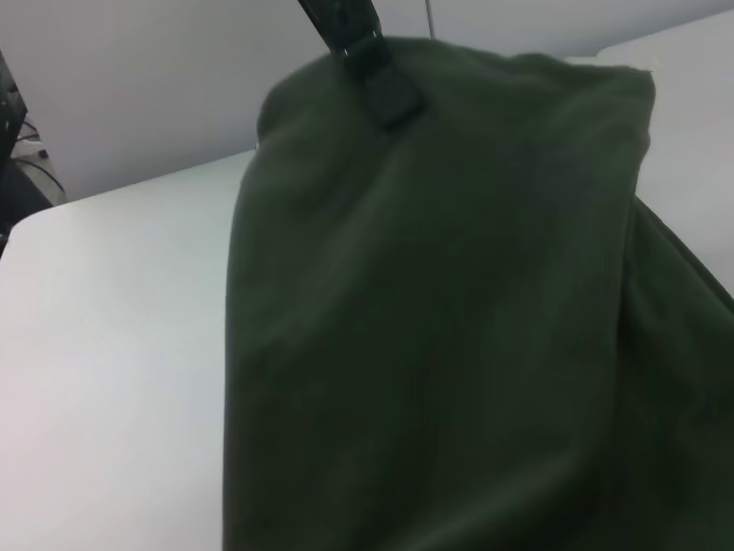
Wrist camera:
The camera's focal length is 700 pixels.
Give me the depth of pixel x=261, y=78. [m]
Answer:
0.714
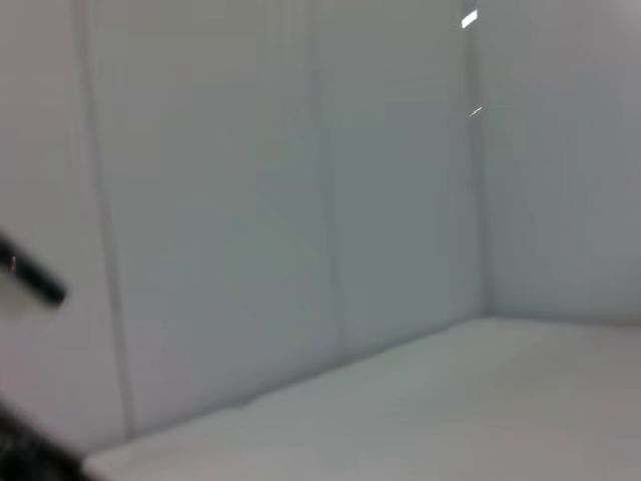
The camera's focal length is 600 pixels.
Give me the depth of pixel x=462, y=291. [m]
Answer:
1.253
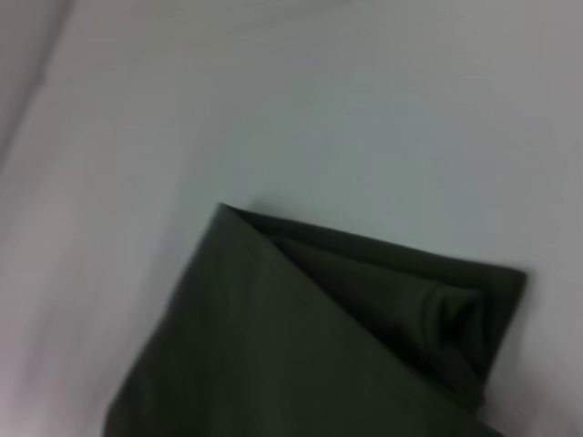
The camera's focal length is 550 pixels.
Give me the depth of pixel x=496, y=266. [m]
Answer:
0.294
